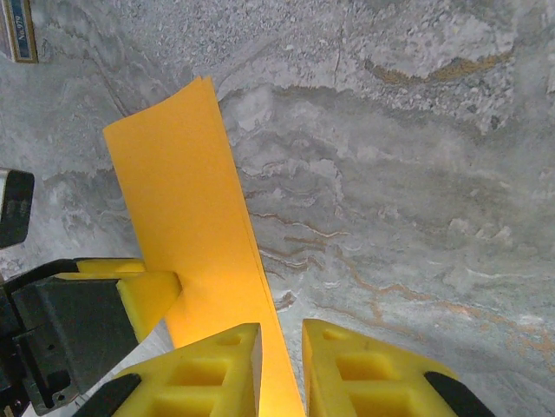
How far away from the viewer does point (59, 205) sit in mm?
393

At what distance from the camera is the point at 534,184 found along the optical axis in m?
0.087

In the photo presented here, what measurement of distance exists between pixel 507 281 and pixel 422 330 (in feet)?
0.114

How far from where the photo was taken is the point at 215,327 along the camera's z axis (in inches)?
8.19

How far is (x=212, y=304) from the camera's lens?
204 millimetres

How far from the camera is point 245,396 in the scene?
0.209ft

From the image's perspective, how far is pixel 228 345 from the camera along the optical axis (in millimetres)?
77

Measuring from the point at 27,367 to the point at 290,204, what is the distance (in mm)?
149

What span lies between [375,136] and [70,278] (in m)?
0.165

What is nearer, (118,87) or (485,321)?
(485,321)

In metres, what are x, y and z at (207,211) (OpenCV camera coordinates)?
(-0.039, 0.001, 0.186)

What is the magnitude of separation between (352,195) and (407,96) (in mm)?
38

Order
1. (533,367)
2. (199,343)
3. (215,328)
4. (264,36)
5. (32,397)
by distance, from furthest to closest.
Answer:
(215,328), (32,397), (264,36), (533,367), (199,343)

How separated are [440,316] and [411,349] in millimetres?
20

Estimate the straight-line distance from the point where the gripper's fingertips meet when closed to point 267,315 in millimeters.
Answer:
86

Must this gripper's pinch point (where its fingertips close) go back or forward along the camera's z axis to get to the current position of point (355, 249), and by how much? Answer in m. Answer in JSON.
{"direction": "forward", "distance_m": 0.036}

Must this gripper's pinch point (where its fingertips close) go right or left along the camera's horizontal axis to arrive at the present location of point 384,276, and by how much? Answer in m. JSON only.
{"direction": "right", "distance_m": 0.038}

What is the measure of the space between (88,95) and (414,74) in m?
0.252

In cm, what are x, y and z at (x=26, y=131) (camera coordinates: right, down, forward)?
(-30.7, -9.4, 40.8)

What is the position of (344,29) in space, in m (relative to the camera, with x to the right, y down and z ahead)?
(0.022, -0.059, 0.111)

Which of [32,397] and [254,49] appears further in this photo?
[32,397]

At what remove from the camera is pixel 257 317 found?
182 millimetres

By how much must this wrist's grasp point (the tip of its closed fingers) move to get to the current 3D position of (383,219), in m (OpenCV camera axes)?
(0.036, -0.032, 0.025)

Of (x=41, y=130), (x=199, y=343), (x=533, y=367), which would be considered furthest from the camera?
(x=41, y=130)

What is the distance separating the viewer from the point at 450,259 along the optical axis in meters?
0.106

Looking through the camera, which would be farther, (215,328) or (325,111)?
(215,328)

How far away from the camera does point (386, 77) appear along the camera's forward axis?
0.347ft
